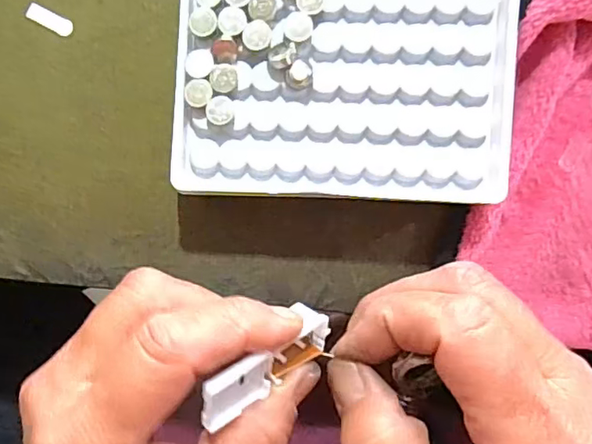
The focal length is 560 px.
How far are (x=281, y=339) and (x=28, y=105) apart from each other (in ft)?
0.56

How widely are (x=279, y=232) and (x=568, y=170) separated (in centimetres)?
12.5

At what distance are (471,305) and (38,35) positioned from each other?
21.8cm

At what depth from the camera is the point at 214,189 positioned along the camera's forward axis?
229 millimetres

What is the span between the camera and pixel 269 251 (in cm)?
25.8

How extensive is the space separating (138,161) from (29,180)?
5.3 cm

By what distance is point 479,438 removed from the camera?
6.80 inches

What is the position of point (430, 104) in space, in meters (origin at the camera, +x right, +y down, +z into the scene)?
(0.051, -0.046, 0.238)

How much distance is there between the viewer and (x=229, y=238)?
0.26 meters

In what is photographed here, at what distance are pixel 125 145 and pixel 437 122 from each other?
0.440ft

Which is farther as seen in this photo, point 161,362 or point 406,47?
point 406,47

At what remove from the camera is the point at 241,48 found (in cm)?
22.5

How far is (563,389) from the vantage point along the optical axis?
17.8cm

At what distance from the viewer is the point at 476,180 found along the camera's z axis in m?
0.24

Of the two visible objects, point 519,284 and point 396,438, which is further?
point 519,284

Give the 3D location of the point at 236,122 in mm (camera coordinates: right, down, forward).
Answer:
(-25, -40, 226)

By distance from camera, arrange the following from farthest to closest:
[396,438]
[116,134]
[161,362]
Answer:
[116,134], [396,438], [161,362]

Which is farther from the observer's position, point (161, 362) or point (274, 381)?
point (274, 381)

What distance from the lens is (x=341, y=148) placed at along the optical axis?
233 millimetres

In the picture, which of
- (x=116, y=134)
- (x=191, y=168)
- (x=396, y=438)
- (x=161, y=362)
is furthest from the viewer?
(x=116, y=134)

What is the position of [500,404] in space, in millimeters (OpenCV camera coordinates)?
(56, 52, 169)

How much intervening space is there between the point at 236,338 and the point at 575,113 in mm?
188

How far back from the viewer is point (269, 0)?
0.23 m
